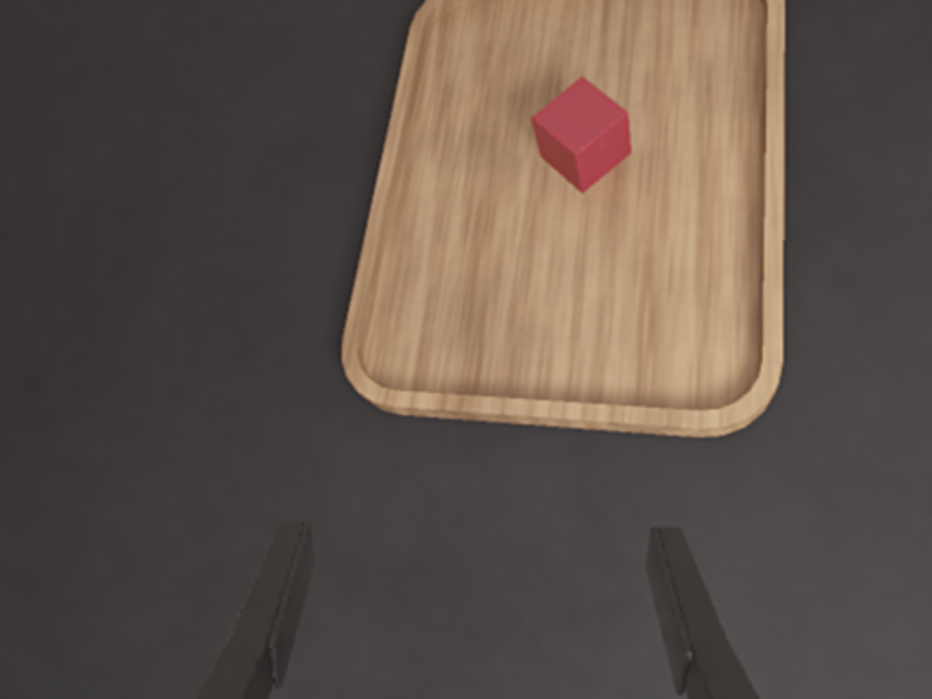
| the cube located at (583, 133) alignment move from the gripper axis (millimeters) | 48 right, 21 up |
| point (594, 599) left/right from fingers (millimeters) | 49 right |
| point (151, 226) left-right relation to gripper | left |
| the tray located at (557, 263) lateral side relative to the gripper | right |
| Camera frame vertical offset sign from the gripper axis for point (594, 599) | down |
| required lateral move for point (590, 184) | right |
